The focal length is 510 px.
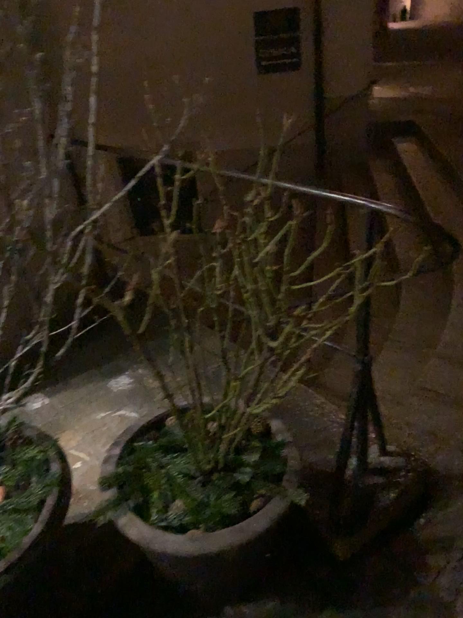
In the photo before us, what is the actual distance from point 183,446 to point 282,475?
26 centimetres

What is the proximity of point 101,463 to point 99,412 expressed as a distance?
1.01ft

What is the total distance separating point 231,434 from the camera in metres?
1.24

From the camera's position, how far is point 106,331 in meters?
2.48

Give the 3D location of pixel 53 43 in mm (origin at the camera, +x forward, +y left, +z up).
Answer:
(1001, 345, 504)

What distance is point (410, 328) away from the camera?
10.2ft

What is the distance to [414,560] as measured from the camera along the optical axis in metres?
1.45

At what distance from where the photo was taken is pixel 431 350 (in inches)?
104

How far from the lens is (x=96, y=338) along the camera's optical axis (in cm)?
244

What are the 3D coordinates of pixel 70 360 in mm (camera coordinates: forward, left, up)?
(2291, 715, -256)

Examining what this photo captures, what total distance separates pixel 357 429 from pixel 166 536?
74cm

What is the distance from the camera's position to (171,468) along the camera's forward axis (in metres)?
1.26

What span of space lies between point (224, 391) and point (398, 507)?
785 millimetres

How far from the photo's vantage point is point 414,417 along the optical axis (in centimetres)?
221

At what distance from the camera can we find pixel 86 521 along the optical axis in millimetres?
1233

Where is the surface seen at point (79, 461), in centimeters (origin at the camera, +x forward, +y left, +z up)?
(151, 44, -47)
